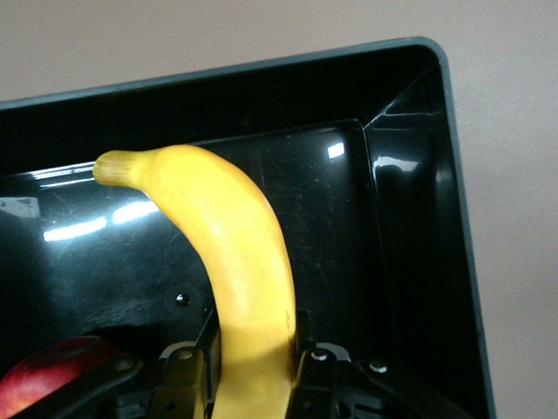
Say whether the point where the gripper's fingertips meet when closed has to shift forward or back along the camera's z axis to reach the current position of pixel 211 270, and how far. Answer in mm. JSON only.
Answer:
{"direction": "back", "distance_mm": 24}

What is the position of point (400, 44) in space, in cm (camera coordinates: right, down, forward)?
(5.0, -7.1, 14.1)

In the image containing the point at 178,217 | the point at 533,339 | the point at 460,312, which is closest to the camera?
the point at 178,217

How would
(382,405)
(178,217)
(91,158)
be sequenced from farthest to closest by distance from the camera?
(91,158) → (178,217) → (382,405)

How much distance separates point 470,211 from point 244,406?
207 mm

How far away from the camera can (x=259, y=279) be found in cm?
13.5

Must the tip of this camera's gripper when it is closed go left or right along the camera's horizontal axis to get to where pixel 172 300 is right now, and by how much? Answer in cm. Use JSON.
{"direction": "left", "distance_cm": 6.9}

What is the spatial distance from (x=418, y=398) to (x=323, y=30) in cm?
23.4

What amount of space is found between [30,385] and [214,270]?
0.445ft

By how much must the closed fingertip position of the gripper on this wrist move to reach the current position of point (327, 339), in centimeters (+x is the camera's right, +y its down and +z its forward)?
(4.4, 3.0, 8.3)

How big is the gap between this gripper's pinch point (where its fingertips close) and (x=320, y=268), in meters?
0.092

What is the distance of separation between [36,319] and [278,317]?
20.9 centimetres

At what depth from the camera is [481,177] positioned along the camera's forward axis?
24.7 cm

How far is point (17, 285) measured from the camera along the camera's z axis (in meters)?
0.241

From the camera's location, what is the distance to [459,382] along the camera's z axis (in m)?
0.181

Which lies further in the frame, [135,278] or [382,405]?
[135,278]

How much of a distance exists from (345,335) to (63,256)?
0.697ft

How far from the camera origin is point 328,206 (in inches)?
9.60

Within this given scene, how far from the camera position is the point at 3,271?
240 millimetres

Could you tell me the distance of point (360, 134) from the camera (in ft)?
0.797

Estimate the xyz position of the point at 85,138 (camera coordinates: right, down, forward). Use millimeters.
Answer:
(-112, -43, 191)

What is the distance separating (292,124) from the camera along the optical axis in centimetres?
23.5

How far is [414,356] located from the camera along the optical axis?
0.761 feet

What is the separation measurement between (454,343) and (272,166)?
15.6cm

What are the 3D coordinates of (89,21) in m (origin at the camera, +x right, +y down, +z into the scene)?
(-0.136, -0.135, 0.237)

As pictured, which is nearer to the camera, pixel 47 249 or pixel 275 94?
pixel 275 94

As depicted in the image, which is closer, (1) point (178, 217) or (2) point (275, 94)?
(1) point (178, 217)
